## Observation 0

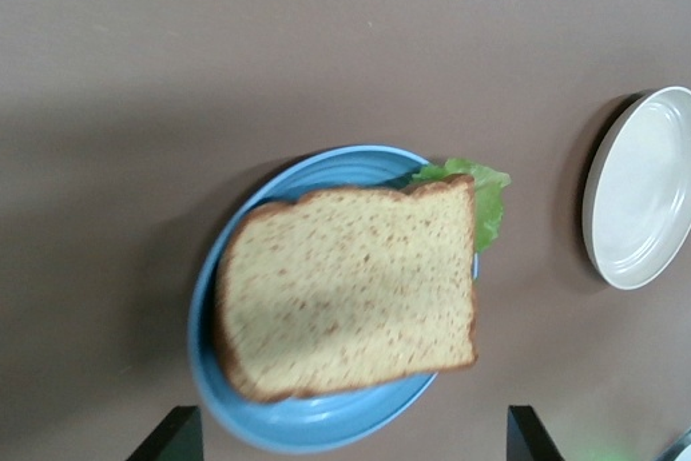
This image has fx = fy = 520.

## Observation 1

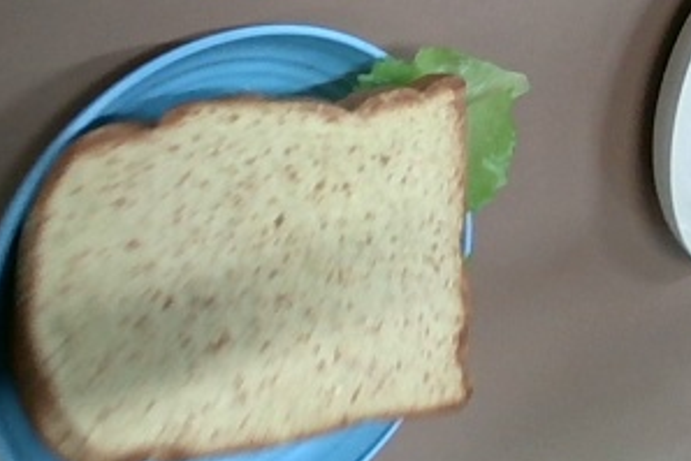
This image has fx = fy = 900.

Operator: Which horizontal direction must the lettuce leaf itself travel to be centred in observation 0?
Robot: left
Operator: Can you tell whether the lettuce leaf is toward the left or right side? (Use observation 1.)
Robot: right
